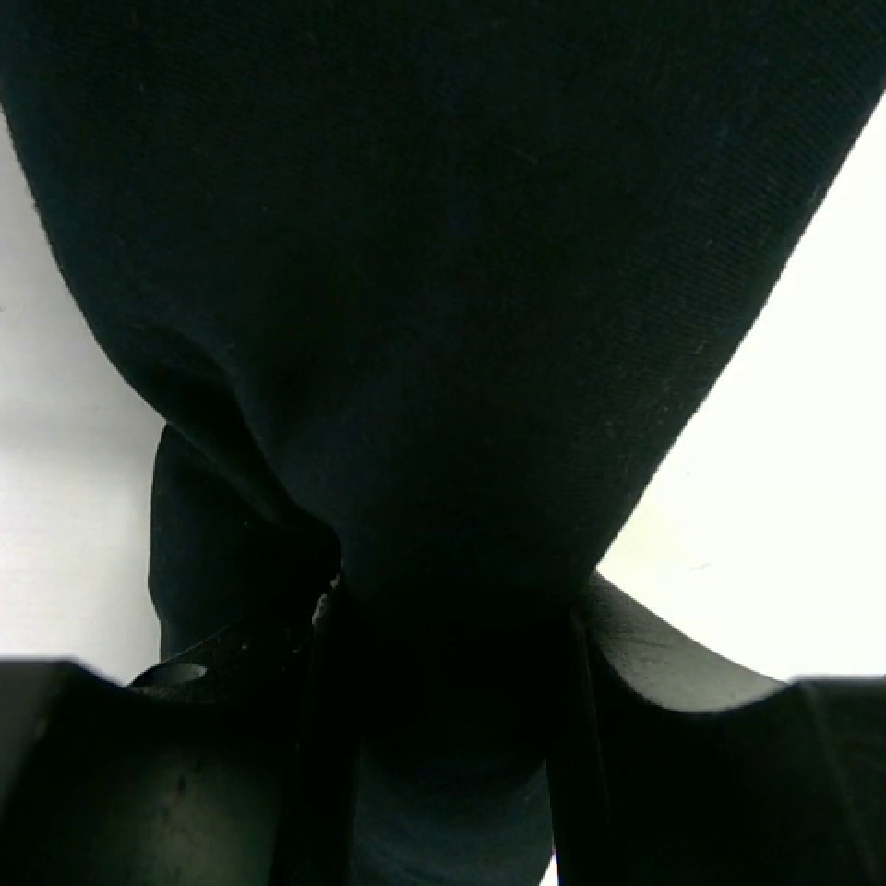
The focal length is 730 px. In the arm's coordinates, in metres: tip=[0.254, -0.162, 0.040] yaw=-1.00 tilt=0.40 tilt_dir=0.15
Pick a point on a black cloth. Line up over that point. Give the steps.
Black cloth: pixel (425, 266)
Spot straight below the gripper: (450, 536)
Gap right in the image ≈ -0.009 m
Gap up in the image ≈ 0.069 m
Image right, in the arm's axes = (cos(yaw), sin(yaw)) = (cos(-1.00), sin(-1.00)) = (0.540, -0.841)
Image up, in the arm's axes = (-sin(yaw), cos(yaw)) = (0.841, 0.540)
Move = gap right · image right + gap up · image up = -0.009 · (0.540, -0.841) + 0.069 · (0.841, 0.540) = (0.053, 0.045) m
New position = tip + move = (0.254, -0.162) + (0.053, 0.045) = (0.307, -0.117) m
Length of the move = √(0.053² + 0.045²) = 0.070 m
Lined up before the move (within 0.02 m)? 0.070 ≥ 0.02, so no
